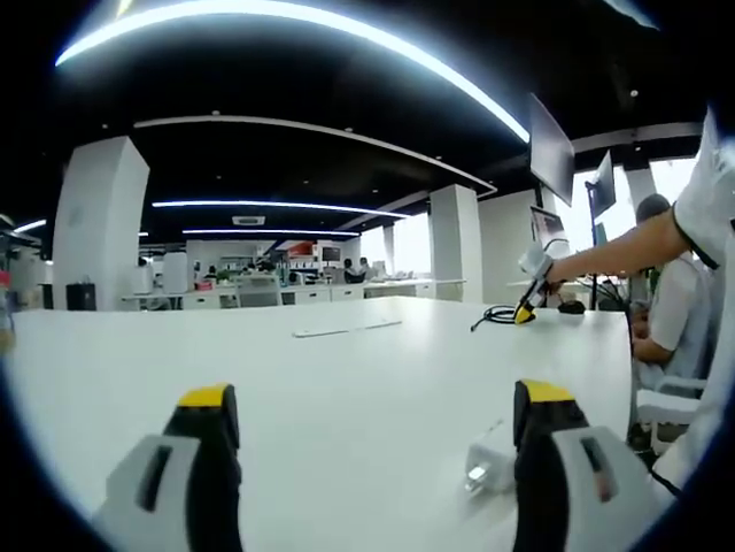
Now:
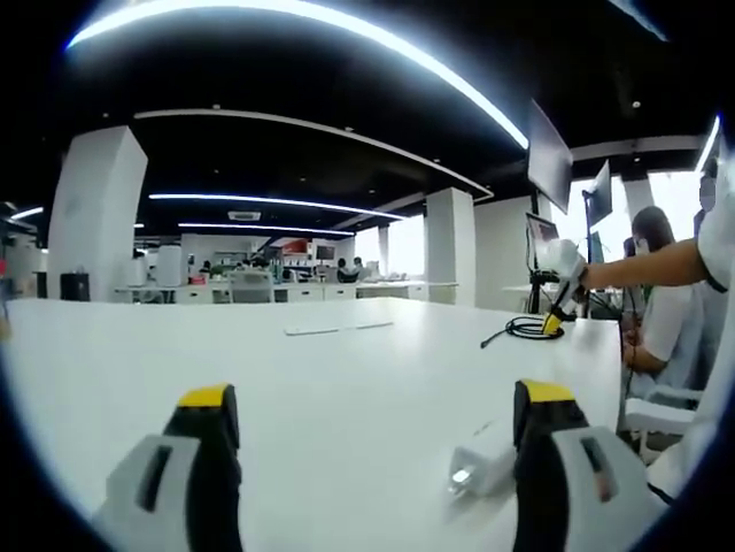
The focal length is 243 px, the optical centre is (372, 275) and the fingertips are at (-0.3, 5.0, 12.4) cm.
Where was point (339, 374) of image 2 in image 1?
[349, 374]
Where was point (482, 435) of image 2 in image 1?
[496, 431]
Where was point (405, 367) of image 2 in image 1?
[414, 367]
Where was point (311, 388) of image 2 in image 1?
[321, 389]
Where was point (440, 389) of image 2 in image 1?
[450, 387]
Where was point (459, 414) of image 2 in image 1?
[471, 412]
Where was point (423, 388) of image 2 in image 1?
[433, 386]
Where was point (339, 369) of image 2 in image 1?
[349, 370]
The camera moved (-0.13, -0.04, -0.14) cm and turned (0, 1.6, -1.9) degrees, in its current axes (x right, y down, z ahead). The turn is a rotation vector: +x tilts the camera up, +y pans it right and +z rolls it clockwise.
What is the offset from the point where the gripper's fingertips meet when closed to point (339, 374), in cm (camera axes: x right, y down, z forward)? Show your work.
Same point in image 1: (349, 374)
Lens distortion: small
With the camera's turn undone = (349, 374) rotated by (0, -1.6, 1.9) degrees = (339, 373)
Parallax in y = 373 - 374 = -1 px, too small to triangulate
Estimated depth ≈ 31.8 cm
Right of the camera ≈ -4.6 cm
Down from the camera ≈ 13.8 cm
From the fingertips = (right, down, depth) - fingertips = (-4.6, 13.8, 31.8) - (-0.3, 5.0, 12.4) = (-4.3, 8.8, 19.4) cm
Between the fingers? no
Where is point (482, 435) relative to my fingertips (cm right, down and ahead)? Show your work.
Same point in image 1: (496, 431)
Lens distortion: too large to triangulate
Estimated depth ≈ 12.3 cm
Right of the camera ≈ 7.3 cm
Down from the camera ≈ 10.6 cm
From the fingertips = (right, down, depth) - fingertips = (7.3, 10.6, 12.3) - (-0.3, 5.0, 12.4) = (7.6, 5.6, -0.1) cm
Between the fingers? no
